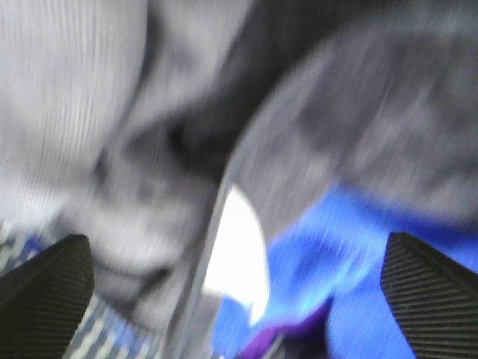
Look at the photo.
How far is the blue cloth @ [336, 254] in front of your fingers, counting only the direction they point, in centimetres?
3.5
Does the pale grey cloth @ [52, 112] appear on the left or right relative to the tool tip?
left
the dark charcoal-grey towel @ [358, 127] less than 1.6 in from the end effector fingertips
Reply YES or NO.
NO
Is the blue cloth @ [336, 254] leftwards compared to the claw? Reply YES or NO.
NO
